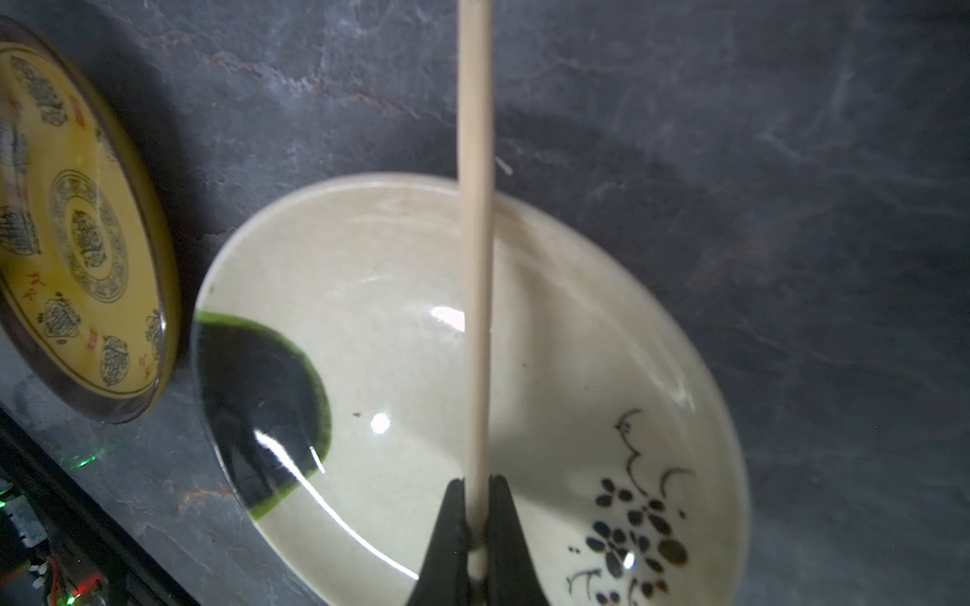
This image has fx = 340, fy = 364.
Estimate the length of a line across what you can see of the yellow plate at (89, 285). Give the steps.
True size: about 13.9 cm
Edges: (89, 84), (89, 416)
Apparent size = 416 - 84 = 332 px
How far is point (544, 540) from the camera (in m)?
0.099
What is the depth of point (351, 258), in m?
0.091
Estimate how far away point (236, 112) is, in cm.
11.1
